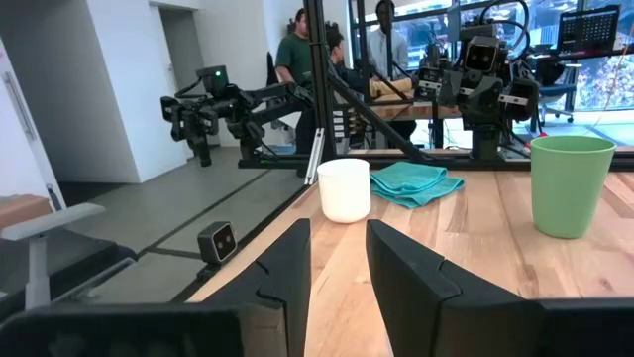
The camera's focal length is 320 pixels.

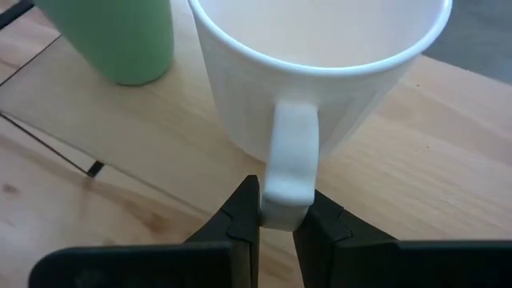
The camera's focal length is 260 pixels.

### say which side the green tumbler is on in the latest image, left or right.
left

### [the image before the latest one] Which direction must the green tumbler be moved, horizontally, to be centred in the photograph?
left

